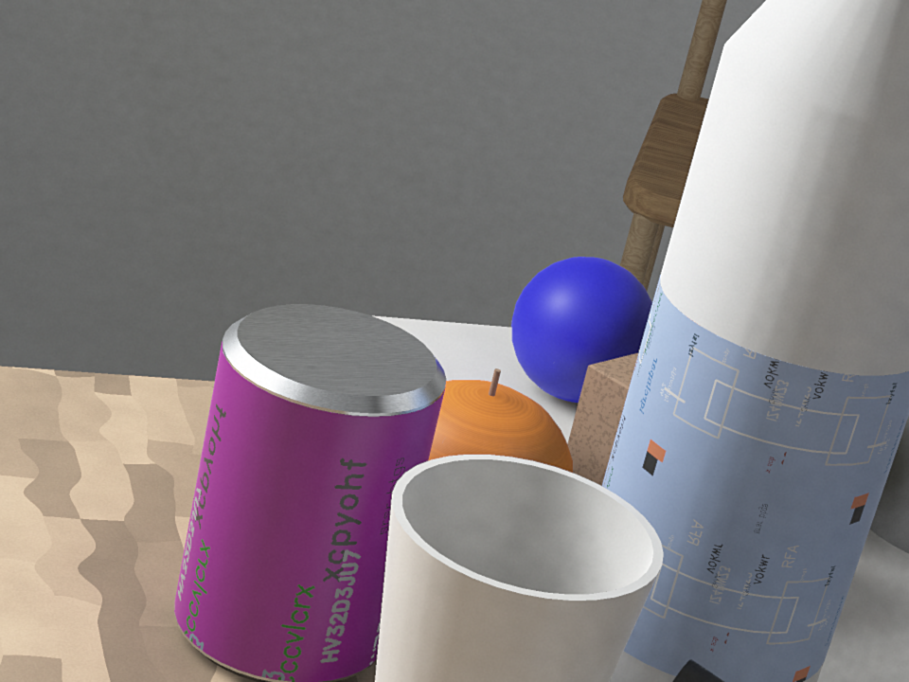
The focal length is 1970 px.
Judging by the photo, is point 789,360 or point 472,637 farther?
point 789,360

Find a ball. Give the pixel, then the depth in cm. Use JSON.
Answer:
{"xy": [577, 322], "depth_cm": 86.6}

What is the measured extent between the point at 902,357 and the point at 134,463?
1.034ft

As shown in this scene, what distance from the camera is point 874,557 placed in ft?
2.72

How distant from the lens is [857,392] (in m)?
0.59

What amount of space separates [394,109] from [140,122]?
0.55 meters

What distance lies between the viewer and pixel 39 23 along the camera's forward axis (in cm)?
360.5

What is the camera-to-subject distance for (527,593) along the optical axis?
537 mm

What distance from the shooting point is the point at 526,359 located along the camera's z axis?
34.79 inches

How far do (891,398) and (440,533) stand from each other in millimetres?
144

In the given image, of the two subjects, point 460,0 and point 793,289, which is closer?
point 793,289

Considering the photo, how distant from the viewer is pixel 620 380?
74.6cm

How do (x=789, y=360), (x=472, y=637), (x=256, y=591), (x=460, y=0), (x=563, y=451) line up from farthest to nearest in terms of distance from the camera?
(x=460, y=0), (x=563, y=451), (x=256, y=591), (x=789, y=360), (x=472, y=637)

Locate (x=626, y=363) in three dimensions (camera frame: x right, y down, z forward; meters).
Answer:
(0.067, 0.009, 0.762)

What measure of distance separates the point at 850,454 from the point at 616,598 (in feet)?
0.34

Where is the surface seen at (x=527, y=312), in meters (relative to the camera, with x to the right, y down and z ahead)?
(0.033, -0.013, 0.880)

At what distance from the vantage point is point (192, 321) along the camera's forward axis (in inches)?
101.30

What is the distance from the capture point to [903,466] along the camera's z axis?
83.3 centimetres
